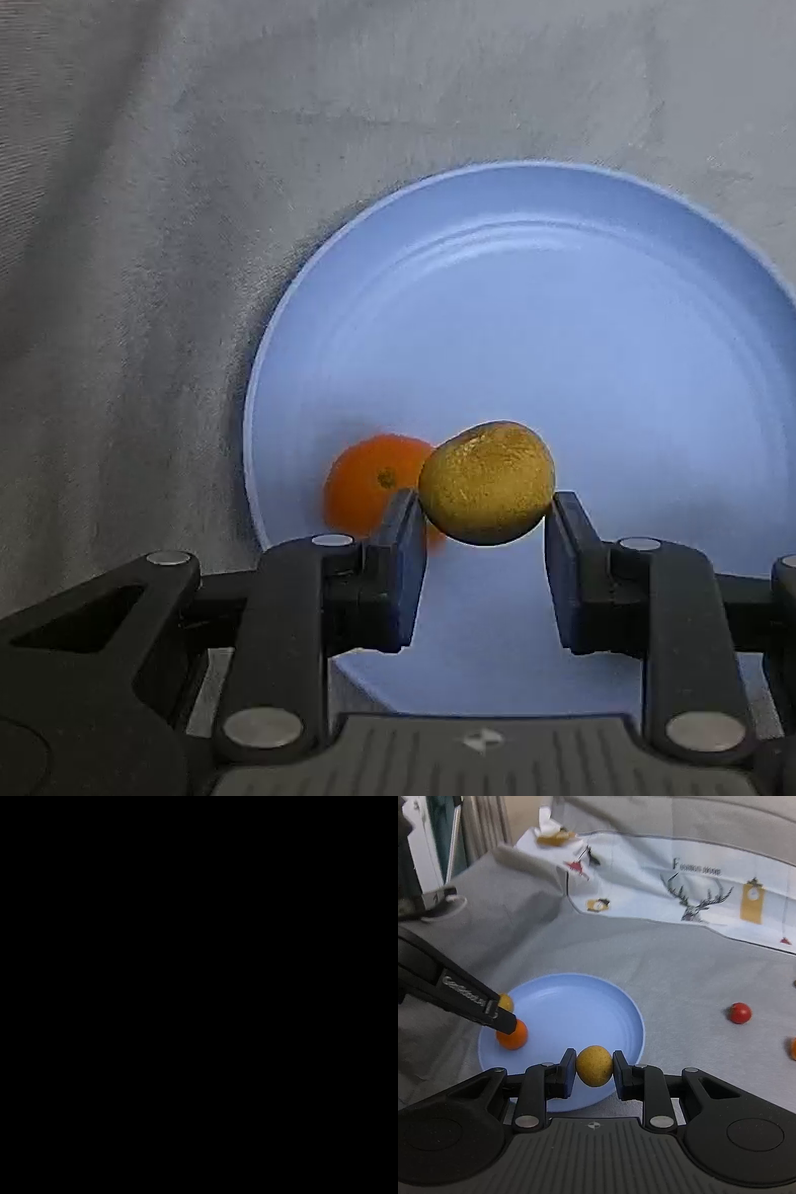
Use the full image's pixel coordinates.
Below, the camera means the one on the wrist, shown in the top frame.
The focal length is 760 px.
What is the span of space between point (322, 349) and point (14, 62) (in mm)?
131

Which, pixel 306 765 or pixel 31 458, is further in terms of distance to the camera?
pixel 31 458

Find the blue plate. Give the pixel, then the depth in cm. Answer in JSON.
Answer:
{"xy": [562, 299], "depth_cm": 25.5}

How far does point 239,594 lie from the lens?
9.8 centimetres

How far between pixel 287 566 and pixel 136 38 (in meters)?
0.23

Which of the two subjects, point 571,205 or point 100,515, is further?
point 571,205

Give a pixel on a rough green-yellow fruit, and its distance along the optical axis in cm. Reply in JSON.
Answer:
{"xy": [488, 484], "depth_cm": 13.9}

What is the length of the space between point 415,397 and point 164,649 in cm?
16.7

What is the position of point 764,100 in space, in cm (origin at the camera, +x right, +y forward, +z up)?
(16.9, 30.2, 13.8)

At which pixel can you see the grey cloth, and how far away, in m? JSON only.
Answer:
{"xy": [55, 259], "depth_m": 0.230}

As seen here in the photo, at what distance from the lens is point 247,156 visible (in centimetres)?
28.1

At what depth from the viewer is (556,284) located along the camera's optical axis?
0.839ft

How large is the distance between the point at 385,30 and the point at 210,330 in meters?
0.16

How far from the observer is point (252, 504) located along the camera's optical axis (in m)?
0.21

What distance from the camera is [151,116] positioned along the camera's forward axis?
279 millimetres

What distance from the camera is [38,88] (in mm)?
191

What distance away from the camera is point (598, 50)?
30.7 cm

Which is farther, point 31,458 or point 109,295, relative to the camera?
point 109,295

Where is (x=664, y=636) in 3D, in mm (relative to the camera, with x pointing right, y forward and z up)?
(29, 77, -27)

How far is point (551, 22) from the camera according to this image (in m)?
0.31
